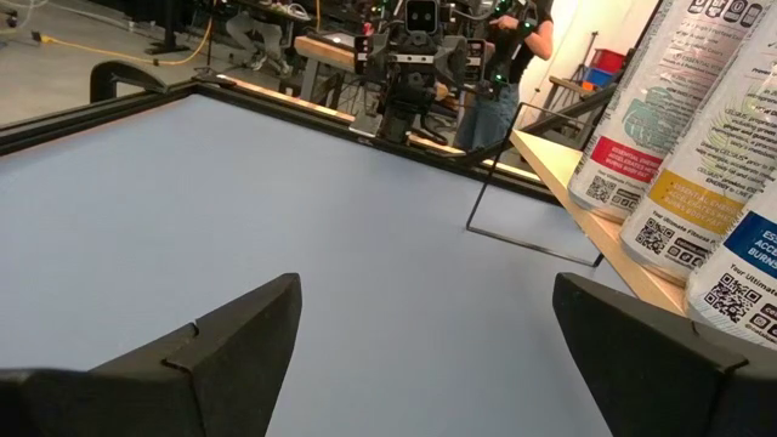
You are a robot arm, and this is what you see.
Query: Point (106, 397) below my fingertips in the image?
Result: Yes.
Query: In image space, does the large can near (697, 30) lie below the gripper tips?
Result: No.
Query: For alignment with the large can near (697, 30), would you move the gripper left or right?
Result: Right.
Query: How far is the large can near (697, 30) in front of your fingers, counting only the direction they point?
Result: 5.9in.
